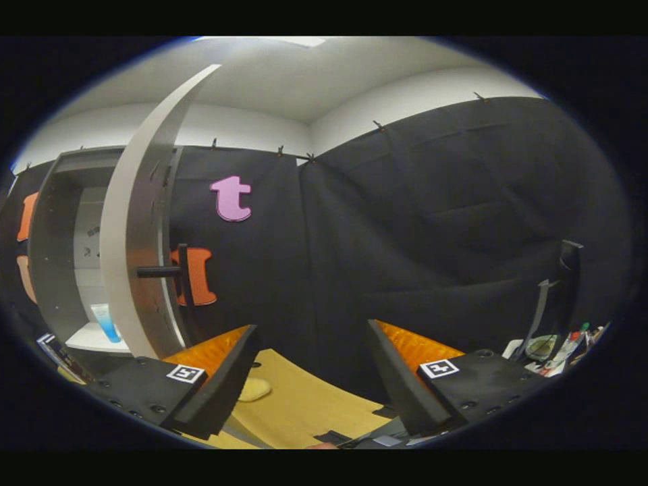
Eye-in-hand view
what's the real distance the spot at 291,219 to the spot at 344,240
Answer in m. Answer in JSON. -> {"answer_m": 0.323}
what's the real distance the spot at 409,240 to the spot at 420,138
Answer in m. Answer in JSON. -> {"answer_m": 0.557}
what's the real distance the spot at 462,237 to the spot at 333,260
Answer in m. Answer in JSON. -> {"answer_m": 0.630}
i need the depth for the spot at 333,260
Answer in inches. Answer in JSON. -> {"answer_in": 43.9}
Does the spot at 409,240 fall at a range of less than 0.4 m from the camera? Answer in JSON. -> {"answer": false}
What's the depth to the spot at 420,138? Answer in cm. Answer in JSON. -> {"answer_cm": 85.7}
